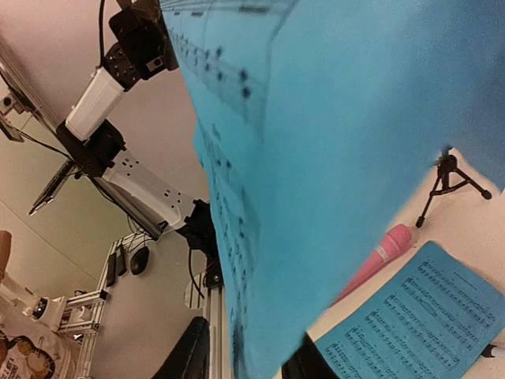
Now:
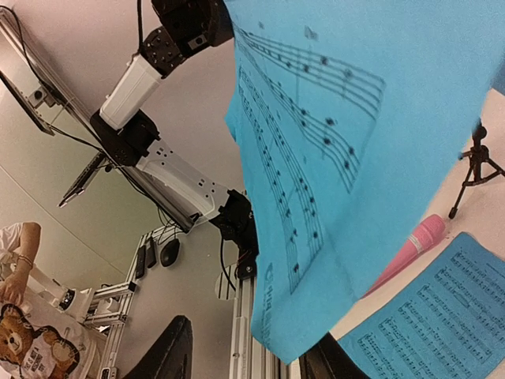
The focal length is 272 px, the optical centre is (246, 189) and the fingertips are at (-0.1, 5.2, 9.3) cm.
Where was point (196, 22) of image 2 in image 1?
[153, 45]
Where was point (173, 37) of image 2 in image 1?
[130, 59]
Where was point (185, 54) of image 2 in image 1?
[143, 75]
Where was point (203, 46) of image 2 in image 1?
[160, 68]
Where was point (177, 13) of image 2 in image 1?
[135, 36]
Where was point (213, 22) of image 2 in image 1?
[167, 50]
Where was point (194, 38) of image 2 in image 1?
[152, 59]
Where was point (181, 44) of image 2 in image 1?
[139, 66]
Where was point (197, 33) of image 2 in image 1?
[155, 55]
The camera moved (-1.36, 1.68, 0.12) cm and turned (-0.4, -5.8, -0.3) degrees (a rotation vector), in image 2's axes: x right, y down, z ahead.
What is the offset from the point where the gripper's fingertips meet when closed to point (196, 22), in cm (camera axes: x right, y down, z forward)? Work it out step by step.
Same point in image 1: (153, 45)
Lens distortion: too large to triangulate
Depth by eye ~ 20.5 cm
Right of the camera ~ -4.4 cm
Down from the camera ~ -14.7 cm
From the fingertips = (right, down, depth) - fingertips = (-4.4, -14.7, 20.5) - (-0.1, 5.2, 9.3) = (-4.3, -19.9, 11.2) cm
Between the fingers? no
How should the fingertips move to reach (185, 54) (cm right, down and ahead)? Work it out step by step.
Same point in image 1: (143, 75)
Lens distortion: too large to triangulate
Depth by eye ~ 22.3 cm
Right of the camera ~ -5.7 cm
Down from the camera ~ -12.4 cm
From the fingertips = (right, down, depth) - fingertips = (-5.7, -12.4, 22.3) - (-0.1, 5.2, 9.3) = (-5.6, -17.6, 13.0) cm
Between the fingers? no
